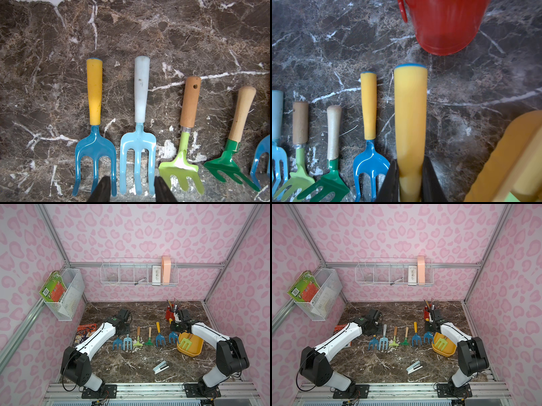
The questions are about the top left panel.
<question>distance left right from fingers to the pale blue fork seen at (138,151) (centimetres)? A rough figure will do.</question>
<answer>Right by 1 cm</answer>
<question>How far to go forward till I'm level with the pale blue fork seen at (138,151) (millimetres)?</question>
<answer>Approximately 107 mm</answer>
